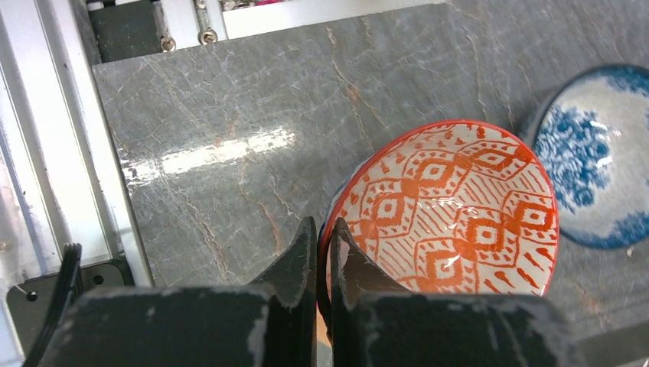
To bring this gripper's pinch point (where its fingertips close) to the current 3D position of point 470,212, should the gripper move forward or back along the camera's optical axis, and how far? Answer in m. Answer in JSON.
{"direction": "forward", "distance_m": 0.021}

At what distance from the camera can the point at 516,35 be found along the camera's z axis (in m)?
0.254

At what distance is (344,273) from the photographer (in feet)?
0.278

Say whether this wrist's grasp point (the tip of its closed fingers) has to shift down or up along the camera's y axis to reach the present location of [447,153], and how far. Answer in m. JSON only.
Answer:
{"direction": "up", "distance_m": 0.033}

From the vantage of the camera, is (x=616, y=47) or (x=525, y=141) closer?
(x=525, y=141)

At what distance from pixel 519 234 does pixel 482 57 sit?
15.3 centimetres

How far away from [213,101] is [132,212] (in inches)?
3.68

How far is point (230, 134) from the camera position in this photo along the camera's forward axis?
0.228m

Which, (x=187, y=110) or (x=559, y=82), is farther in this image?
(x=559, y=82)

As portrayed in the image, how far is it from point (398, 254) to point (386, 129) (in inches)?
4.24

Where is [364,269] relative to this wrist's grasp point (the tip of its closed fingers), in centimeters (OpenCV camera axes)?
(1.1, 0.4, -6.1)

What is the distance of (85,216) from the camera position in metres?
0.218

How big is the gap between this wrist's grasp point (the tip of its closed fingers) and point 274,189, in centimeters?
9.5

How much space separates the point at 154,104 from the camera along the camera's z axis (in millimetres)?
220

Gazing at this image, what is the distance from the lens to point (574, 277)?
27.6cm

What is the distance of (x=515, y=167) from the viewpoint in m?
0.150

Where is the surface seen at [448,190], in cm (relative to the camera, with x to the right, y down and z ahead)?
(6.1, 0.3, 16.9)

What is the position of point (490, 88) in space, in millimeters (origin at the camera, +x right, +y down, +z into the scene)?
(124, -74, 254)

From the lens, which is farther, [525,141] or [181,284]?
[181,284]

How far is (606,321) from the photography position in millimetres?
283

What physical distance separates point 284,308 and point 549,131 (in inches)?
10.94

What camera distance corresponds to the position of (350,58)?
9.33 inches

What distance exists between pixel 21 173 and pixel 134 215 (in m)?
0.070

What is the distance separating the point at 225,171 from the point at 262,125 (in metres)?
0.041

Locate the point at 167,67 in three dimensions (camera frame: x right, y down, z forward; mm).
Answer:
(-109, -78, 219)
